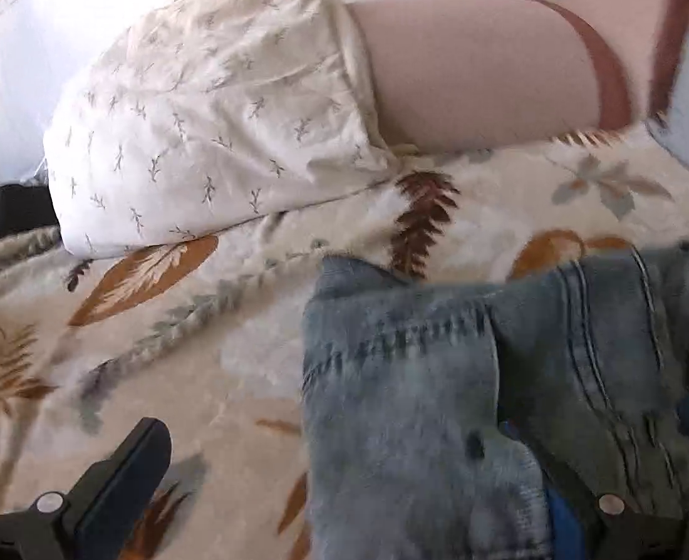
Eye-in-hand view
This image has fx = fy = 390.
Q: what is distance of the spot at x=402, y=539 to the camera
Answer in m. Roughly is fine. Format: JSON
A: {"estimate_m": 0.09}
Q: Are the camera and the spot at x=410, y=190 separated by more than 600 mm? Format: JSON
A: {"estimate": false}
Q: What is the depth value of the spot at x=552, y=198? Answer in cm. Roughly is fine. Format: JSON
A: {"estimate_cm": 32}
